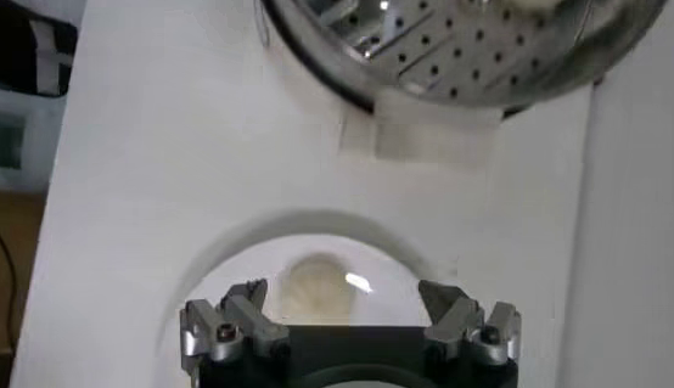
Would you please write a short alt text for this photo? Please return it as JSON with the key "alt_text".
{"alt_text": "A robot gripper above a plate holding a round, pale item, with a round metal container with a perforated base farther away on a light-coloured surface."}
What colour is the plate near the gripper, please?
White
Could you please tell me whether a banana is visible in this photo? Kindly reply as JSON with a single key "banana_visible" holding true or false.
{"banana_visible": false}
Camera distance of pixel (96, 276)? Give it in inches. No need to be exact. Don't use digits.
sixteen inches
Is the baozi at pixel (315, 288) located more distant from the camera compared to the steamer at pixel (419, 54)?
yes
